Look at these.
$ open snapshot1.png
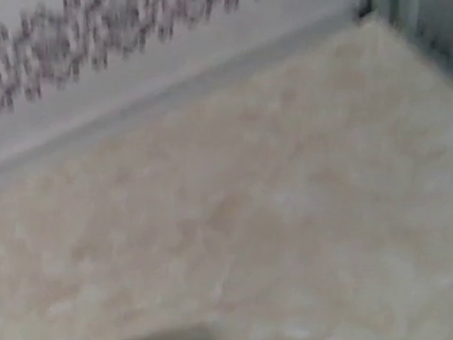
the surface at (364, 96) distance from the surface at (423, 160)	7cm
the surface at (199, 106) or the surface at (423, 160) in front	The surface at (423, 160)
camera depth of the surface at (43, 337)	35cm
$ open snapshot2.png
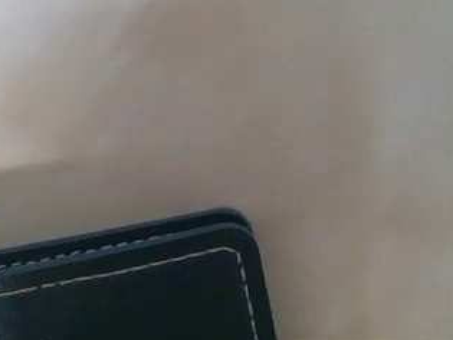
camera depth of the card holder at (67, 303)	9cm
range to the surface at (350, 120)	10cm
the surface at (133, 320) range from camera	9cm
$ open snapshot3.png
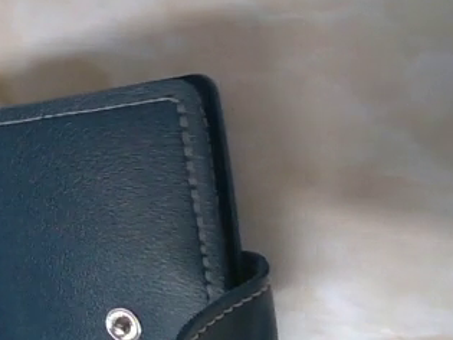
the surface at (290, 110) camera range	13cm
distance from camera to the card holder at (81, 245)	12cm
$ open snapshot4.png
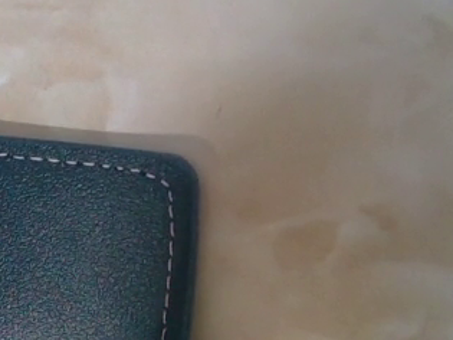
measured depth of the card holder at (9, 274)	9cm
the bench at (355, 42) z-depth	8cm
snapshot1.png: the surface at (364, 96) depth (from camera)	44cm
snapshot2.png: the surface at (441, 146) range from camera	10cm
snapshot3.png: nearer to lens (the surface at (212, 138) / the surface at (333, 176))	The surface at (212, 138)
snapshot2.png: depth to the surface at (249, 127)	10cm
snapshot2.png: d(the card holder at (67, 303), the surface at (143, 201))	2cm
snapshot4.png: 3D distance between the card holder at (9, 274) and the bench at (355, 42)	7cm
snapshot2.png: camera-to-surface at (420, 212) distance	10cm
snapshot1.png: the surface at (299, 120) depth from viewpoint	43cm
